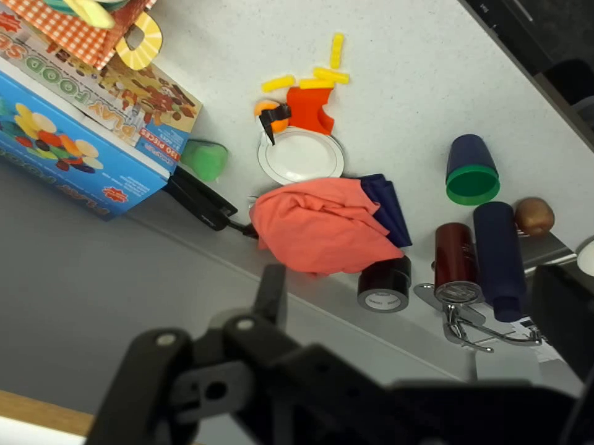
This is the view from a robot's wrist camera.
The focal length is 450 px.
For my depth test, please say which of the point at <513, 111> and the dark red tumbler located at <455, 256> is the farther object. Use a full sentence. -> Between the dark red tumbler located at <455, 256> and the point at <513, 111>, the one that lies farther from the camera is the dark red tumbler located at <455, 256>.
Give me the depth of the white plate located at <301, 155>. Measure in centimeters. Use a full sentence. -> Relative to the camera, the white plate located at <301, 155> sits at a depth of 79.1 centimeters.
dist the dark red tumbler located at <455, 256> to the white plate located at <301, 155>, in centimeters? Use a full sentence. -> distance from the dark red tumbler located at <455, 256> to the white plate located at <301, 155> is roughly 35.1 centimeters
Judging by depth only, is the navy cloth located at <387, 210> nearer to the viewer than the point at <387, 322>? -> Yes
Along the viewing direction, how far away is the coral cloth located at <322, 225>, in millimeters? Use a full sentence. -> The coral cloth located at <322, 225> lies at roughly 881 millimeters from the camera.
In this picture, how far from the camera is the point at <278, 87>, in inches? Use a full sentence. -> Looking through the camera, the point at <278, 87> is about 27.6 inches away.
